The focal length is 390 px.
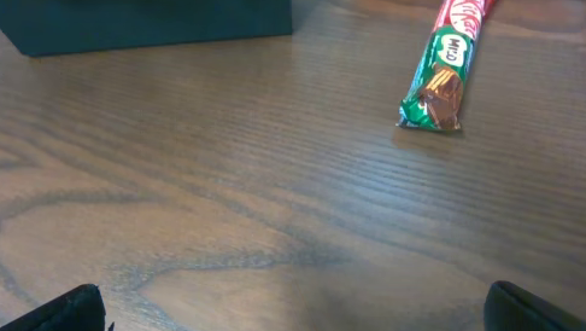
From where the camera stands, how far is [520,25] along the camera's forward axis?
0.893 ft

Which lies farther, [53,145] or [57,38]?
[57,38]

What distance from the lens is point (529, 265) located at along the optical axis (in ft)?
0.61

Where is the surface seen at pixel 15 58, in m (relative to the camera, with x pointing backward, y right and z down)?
(-0.290, -0.209, -0.080)

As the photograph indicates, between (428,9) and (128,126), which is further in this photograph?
(428,9)

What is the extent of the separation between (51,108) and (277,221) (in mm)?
178

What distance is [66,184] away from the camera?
22.8 cm

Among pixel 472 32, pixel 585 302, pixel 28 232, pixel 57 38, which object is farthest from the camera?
pixel 57 38

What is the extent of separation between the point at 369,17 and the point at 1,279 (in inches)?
11.04

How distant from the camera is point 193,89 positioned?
0.26m

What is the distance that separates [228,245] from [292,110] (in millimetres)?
94

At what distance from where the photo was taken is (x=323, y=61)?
267mm

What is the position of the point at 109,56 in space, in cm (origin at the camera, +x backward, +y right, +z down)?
(-28.4, -13.5, -8.0)

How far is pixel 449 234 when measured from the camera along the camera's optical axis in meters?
0.20

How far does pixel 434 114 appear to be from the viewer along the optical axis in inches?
8.53

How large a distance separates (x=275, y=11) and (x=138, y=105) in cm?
11.2

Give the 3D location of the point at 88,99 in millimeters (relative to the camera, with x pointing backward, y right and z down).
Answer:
(-263, -139, -44)

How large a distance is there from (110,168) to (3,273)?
76mm

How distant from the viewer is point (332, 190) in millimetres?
214

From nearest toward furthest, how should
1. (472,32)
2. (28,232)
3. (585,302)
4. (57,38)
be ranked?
1. (585,302)
2. (28,232)
3. (472,32)
4. (57,38)

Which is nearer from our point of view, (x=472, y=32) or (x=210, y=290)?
(x=210, y=290)

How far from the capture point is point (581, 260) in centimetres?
18.6

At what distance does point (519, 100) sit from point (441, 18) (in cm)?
7.0
